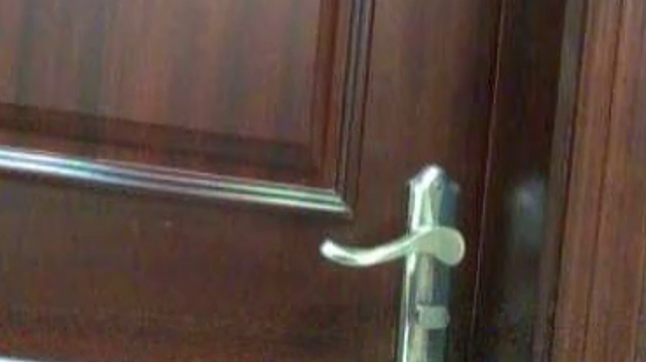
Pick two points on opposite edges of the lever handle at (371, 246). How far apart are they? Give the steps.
Real size ~ 12.0 cm
Opposite edges: (321, 248), (464, 245)
Size in the image = sqrt((464 - 321)**2 + (248 - 245)**2) = 143 px
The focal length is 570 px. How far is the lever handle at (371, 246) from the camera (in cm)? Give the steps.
Depth = focal length * real size / size in the image = 570 * 12.0 / 143 = 47.8 cm
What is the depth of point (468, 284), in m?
0.498
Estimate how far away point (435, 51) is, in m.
0.502
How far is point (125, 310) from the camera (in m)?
0.499
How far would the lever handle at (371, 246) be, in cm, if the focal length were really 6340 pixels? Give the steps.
Depth = focal length * real size / size in the image = 6340 * 12.0 / 143 = 532.0 cm
